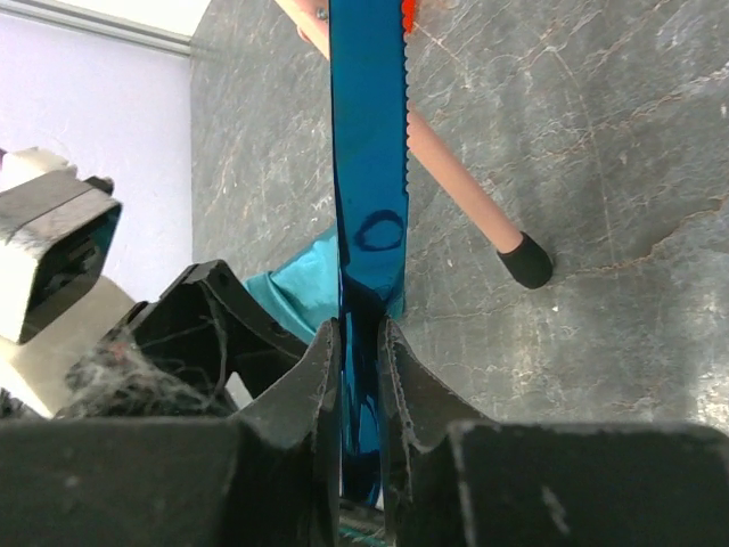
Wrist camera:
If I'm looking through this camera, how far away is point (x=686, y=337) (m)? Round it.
It's roughly 0.19 metres from the lens.
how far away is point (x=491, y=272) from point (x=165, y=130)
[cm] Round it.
Around 81 centimetres.
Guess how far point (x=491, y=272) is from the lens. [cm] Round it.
Depth: 28 centimetres.
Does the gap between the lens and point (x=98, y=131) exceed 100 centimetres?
no
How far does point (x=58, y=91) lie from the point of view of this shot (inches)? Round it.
Close to 32 inches.
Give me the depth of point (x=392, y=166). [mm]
I'd estimate 118 millimetres.
